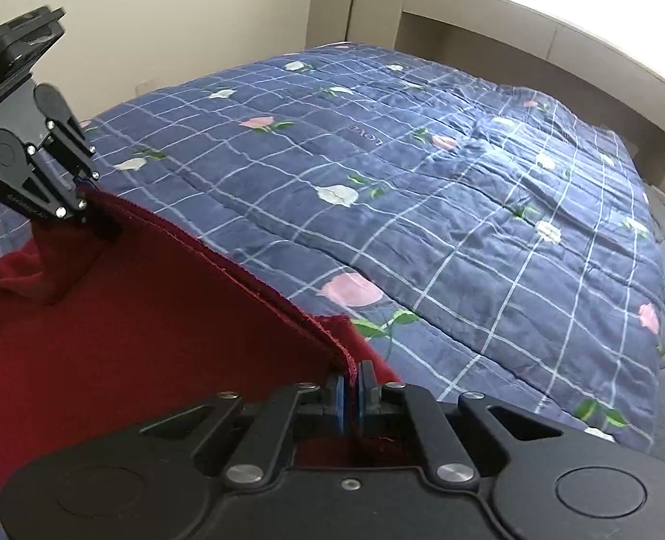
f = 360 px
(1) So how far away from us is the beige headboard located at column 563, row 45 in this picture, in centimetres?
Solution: ~98.9 centimetres
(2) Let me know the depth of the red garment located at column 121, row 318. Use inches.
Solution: ~8.5 inches
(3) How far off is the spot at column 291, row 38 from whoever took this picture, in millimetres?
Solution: ~1620 millimetres
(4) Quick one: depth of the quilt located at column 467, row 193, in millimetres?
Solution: ~412 millimetres
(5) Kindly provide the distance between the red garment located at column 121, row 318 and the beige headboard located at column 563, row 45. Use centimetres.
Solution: ~159.7 centimetres
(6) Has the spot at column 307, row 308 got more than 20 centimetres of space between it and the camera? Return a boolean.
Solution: true
